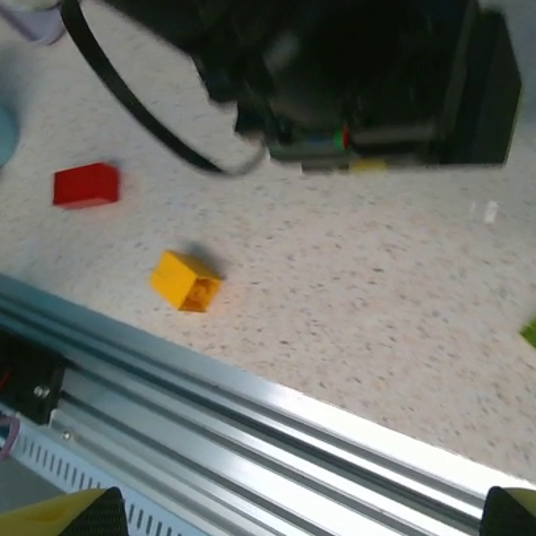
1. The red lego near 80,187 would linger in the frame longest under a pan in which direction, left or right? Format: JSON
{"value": "left"}
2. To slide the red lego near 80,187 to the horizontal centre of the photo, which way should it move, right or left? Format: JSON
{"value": "right"}
